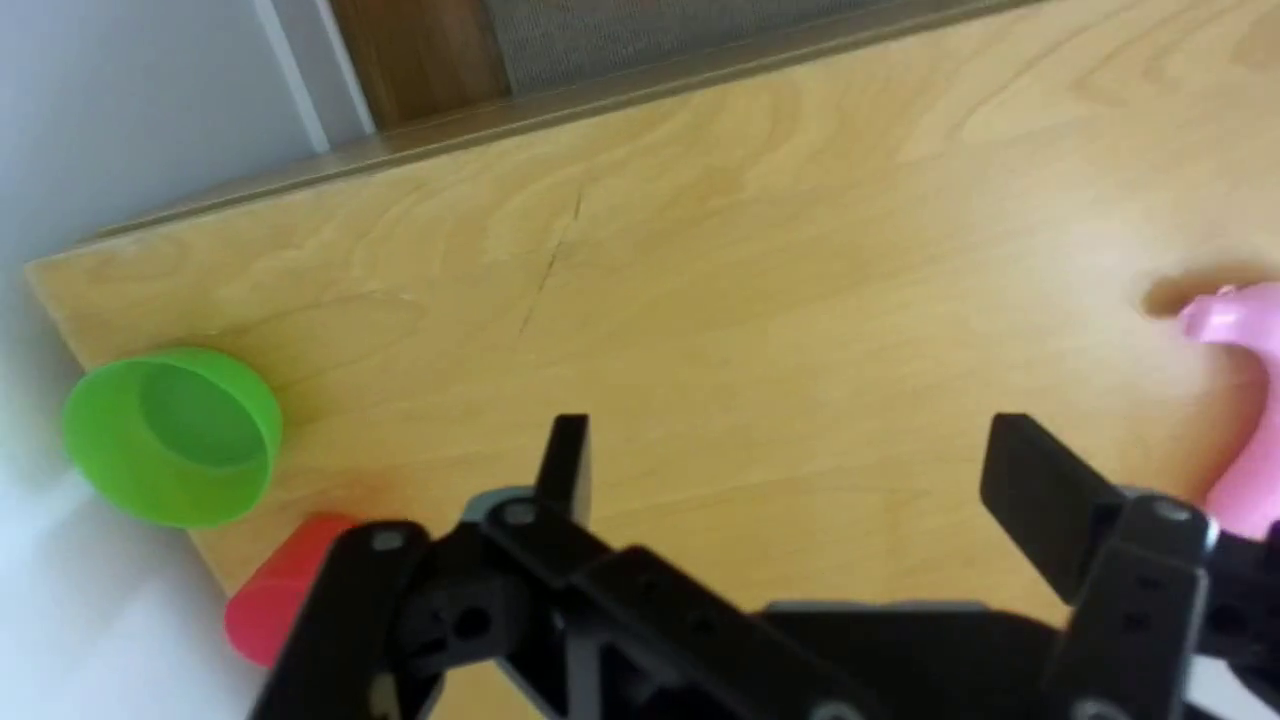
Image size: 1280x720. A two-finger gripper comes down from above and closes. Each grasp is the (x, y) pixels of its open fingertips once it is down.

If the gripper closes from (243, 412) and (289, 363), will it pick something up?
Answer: Yes

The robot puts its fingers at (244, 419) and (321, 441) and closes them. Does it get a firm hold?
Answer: Yes

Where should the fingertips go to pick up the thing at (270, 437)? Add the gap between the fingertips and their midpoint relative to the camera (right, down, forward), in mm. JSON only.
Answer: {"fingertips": [[223, 397], [271, 340]], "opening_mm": 55, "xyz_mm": [-245, 4, 454]}

